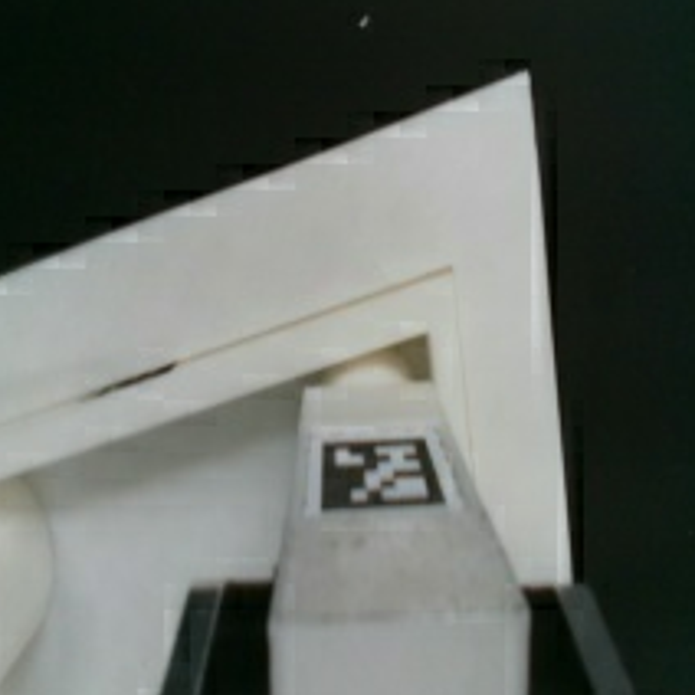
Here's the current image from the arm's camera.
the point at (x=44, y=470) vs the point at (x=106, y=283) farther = The point at (x=44, y=470)
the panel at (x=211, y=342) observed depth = 5.0in
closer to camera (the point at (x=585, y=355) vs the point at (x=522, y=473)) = The point at (x=522, y=473)
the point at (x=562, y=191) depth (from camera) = 5.6in
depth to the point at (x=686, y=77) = 5.4in
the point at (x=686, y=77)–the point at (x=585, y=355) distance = 1.9in
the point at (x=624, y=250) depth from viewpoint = 5.6in
